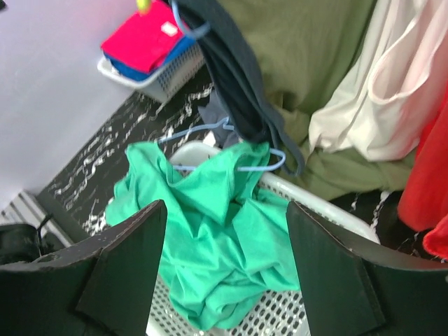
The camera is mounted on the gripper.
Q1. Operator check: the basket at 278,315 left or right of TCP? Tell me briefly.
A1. Right, judging by the image.

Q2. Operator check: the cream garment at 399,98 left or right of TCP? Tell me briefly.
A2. Right, judging by the image.

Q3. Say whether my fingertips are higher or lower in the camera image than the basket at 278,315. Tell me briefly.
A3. The fingertips are higher in the camera image.

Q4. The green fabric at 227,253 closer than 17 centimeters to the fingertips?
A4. No

